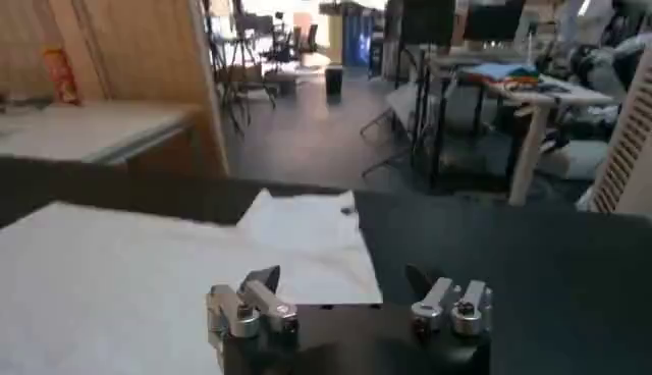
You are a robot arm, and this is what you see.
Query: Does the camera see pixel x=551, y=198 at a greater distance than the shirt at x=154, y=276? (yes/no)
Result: yes
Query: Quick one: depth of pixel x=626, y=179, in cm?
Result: ~106 centimeters
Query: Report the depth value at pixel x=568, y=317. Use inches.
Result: ~14 inches
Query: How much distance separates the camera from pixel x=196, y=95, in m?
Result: ~1.44 meters
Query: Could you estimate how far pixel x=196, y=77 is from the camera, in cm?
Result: ~142 centimeters
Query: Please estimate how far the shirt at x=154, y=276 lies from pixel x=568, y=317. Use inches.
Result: ~20 inches
